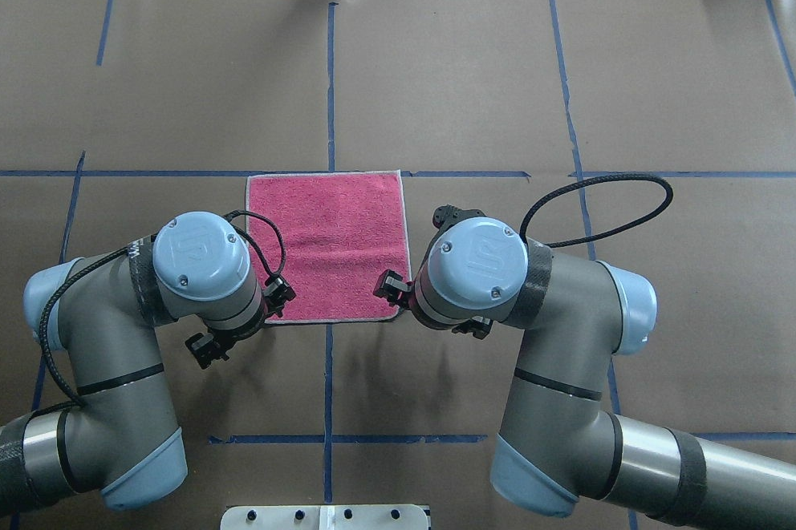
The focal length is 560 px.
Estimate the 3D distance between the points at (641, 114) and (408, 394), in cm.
61.2
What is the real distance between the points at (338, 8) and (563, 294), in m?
0.74
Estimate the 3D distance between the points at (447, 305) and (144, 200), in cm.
55.9
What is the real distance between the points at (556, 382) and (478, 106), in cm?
59.0
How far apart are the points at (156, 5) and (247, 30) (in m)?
0.18
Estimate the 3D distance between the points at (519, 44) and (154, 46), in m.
0.64
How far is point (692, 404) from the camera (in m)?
0.78
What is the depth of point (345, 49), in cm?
98.3
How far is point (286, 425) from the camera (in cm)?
76.2
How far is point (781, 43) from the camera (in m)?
0.99
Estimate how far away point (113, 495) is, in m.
0.47
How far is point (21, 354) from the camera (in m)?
0.79
